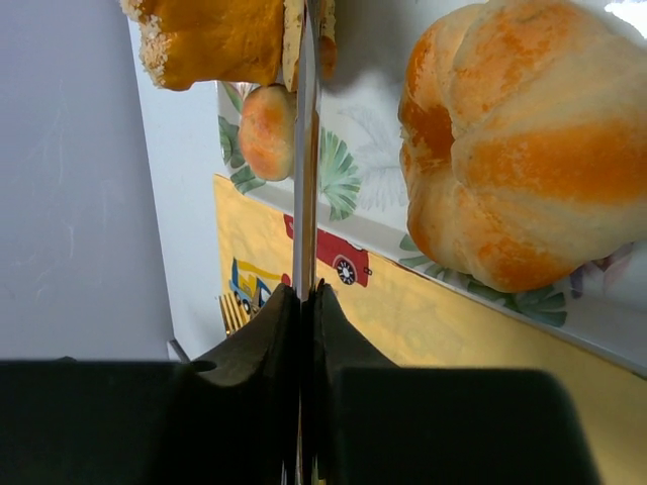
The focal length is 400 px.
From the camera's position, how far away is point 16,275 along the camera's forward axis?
2.110 feet

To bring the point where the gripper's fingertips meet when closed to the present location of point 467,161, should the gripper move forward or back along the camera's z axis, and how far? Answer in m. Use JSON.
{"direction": "back", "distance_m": 0.018}

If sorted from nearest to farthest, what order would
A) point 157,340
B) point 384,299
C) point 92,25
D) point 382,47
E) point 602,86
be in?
point 602,86 → point 382,47 → point 384,299 → point 92,25 → point 157,340

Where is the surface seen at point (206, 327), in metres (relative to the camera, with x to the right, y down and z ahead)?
(-0.181, 0.123, 0.611)

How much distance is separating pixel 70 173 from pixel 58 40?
0.194 meters

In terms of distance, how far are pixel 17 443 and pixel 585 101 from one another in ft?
0.430

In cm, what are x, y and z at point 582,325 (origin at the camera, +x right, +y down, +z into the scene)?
(10.7, 3.2, 16.2)

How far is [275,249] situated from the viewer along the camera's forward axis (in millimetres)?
366

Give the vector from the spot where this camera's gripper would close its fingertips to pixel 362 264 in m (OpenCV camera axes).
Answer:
(0.033, -0.006, 0.121)

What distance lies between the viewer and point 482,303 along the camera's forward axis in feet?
0.658

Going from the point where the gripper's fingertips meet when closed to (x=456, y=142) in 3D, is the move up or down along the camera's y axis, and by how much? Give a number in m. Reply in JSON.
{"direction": "up", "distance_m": 0.054}

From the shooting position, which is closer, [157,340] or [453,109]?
[453,109]

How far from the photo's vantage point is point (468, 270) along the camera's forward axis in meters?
0.163

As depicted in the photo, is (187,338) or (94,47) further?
(187,338)

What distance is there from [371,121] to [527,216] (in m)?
0.128

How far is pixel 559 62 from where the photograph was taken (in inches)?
4.34

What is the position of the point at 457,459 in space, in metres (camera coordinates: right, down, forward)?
(0.010, 0.016, 0.030)

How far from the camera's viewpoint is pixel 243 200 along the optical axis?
397 millimetres

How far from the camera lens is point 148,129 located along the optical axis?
63.2 centimetres

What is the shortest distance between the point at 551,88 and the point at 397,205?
4.75 inches

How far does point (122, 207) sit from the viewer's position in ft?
2.299

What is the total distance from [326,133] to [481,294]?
0.145m

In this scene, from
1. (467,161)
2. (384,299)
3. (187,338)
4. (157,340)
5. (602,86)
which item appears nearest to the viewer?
(602,86)

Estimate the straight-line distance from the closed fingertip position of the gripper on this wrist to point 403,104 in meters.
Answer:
0.097

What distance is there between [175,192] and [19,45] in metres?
0.292

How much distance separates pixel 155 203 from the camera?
696mm

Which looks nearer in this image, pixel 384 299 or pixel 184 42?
pixel 184 42
